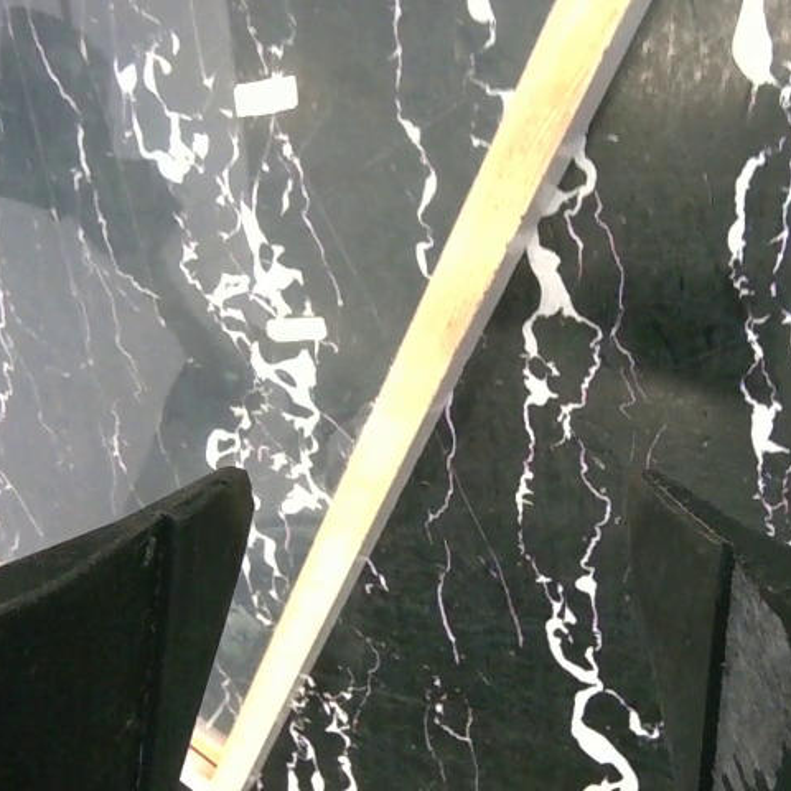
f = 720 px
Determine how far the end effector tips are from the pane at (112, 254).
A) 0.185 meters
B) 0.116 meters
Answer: A
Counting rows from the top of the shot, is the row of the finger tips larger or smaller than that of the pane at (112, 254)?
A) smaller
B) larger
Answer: B
